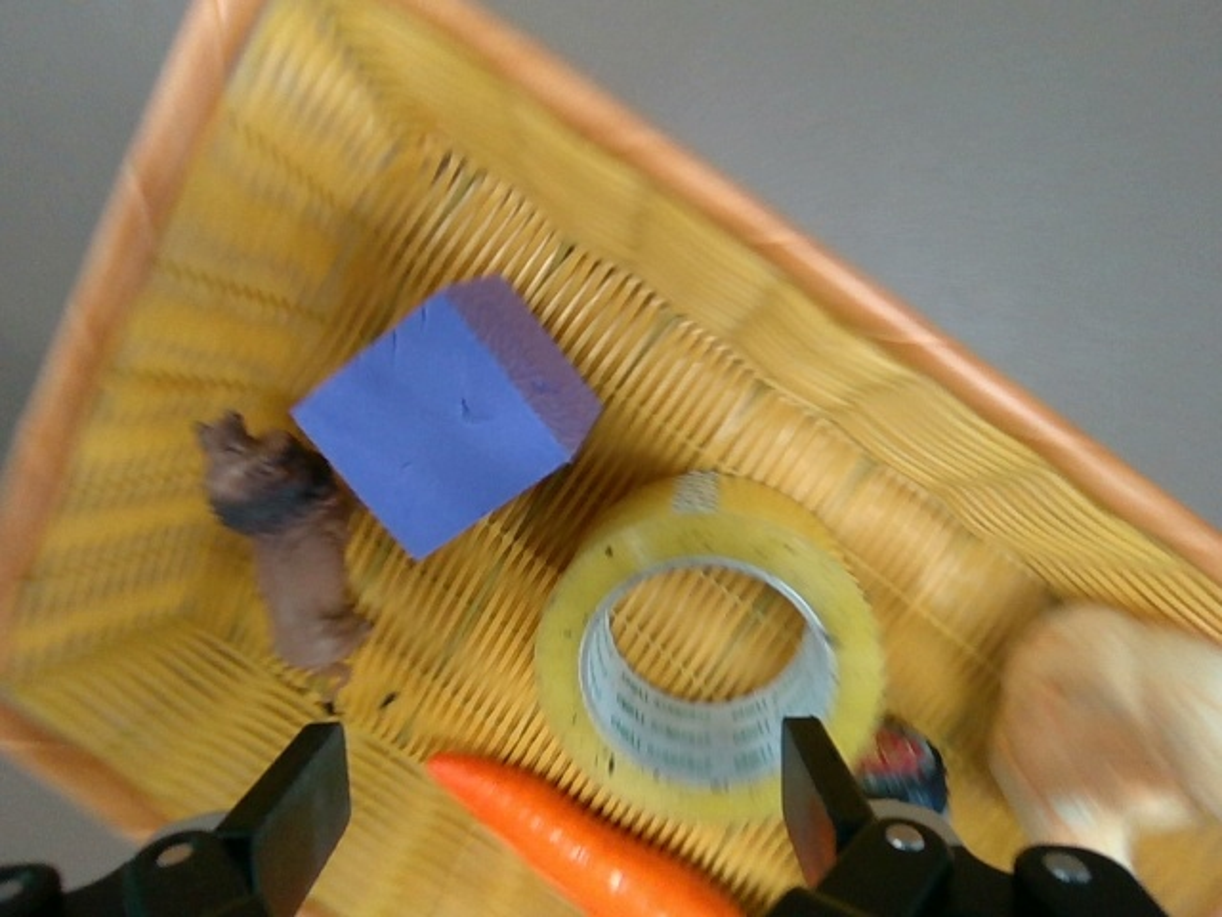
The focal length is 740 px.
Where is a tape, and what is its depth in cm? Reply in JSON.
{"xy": [736, 518], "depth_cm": 21.9}
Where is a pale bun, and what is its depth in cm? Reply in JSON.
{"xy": [1127, 747], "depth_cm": 20.8}
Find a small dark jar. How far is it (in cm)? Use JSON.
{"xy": [911, 770], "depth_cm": 24.7}
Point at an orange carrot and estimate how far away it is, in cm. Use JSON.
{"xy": [575, 849], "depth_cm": 28.6}
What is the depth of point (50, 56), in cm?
26.2
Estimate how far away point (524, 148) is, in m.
0.212
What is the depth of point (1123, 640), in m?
0.215
